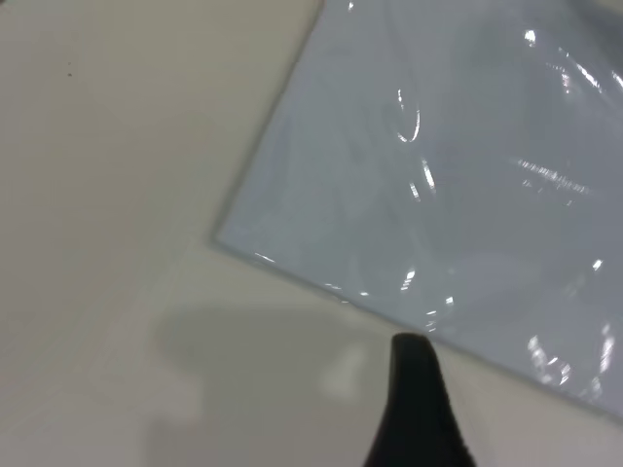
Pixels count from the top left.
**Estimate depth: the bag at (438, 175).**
About 0.341 m

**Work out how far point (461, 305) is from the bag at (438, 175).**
About 0.075 m

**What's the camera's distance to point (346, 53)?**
About 0.350 m

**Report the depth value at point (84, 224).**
About 0.327 m

